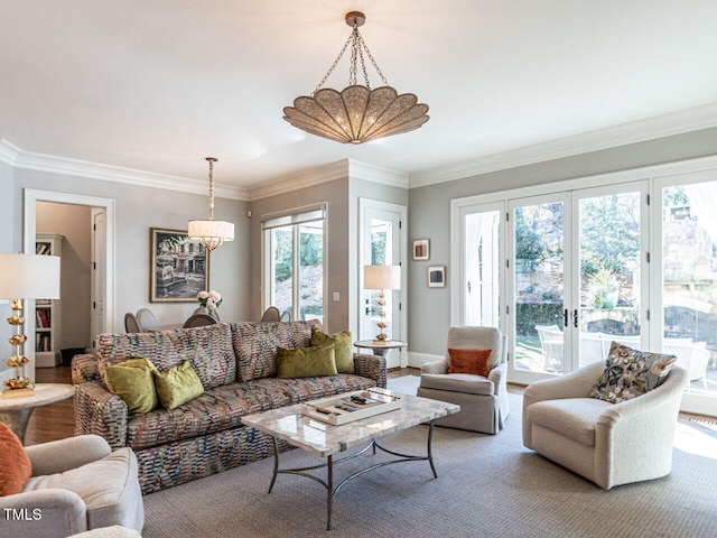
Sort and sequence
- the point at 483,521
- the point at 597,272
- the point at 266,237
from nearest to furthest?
the point at 483,521
the point at 597,272
the point at 266,237

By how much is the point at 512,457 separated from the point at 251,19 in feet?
10.9

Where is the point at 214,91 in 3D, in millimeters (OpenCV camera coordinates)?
(-1162, -1434, 3594)

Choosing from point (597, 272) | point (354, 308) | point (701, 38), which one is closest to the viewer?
point (701, 38)

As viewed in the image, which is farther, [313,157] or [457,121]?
[313,157]

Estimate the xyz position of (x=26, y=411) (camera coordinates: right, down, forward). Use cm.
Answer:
(-203, 87, 271)

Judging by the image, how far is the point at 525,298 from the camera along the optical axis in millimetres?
5289

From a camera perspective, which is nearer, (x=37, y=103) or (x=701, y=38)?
(x=701, y=38)

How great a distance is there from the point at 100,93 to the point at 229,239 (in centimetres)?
228

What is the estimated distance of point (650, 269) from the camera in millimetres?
4363

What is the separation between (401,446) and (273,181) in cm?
464

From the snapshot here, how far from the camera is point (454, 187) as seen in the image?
596 centimetres

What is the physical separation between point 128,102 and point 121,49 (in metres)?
0.97

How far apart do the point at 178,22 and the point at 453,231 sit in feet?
13.6

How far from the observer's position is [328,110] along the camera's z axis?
8.74 feet

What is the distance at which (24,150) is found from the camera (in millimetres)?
5203

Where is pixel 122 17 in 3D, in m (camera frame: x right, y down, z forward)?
(-1.37, -1.46, 2.58)

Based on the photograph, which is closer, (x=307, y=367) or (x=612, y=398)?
(x=612, y=398)

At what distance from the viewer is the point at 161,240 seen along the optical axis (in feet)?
21.2

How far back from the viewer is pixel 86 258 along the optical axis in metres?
7.53

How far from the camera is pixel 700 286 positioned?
4.10 metres

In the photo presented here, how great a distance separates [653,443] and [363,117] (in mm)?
2689

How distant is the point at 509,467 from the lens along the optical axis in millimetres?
2980
